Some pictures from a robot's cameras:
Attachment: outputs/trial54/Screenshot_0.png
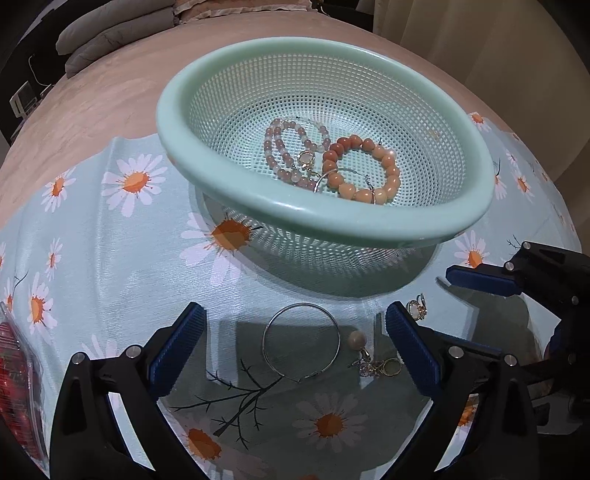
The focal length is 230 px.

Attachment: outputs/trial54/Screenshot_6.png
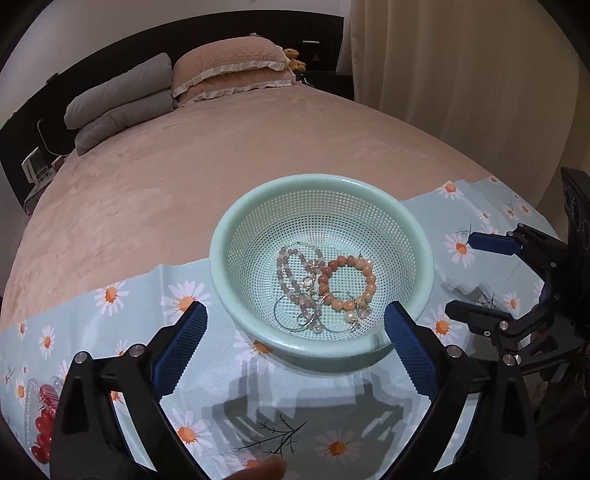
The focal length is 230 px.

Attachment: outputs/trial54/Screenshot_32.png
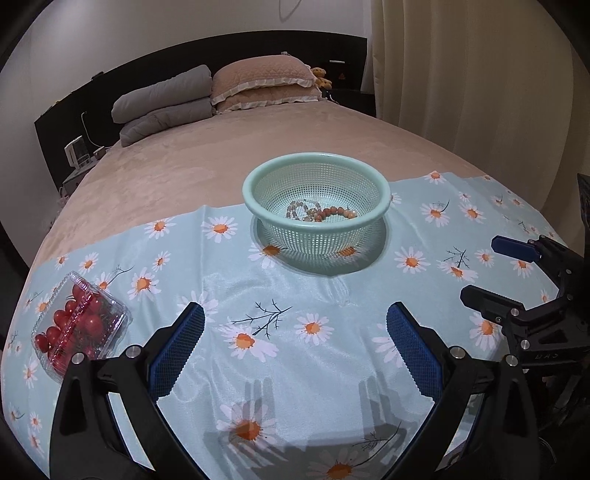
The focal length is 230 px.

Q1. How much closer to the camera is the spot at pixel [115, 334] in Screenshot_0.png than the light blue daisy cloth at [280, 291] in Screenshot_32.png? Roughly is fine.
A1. 17 centimetres.

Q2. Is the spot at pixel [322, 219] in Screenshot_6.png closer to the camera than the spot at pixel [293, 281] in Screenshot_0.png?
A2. No.

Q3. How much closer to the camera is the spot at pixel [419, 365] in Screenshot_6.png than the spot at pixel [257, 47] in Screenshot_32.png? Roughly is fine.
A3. 113 centimetres.

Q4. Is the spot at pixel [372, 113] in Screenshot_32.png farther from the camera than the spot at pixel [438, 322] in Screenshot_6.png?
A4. Yes.

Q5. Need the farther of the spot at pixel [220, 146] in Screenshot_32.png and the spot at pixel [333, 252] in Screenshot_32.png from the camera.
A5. The spot at pixel [220, 146] in Screenshot_32.png.

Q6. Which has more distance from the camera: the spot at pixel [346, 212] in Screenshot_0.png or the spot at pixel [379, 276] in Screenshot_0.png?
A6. The spot at pixel [379, 276] in Screenshot_0.png.

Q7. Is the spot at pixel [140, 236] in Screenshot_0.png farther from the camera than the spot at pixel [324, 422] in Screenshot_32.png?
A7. No.

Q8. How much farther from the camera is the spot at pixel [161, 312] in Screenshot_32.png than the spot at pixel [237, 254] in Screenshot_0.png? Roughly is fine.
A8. 11 centimetres.

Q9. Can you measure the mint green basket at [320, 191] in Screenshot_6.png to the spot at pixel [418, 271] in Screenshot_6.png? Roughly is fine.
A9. 15 centimetres.

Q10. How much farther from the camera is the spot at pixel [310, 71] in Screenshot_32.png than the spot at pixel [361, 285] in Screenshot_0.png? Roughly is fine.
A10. 105 centimetres.

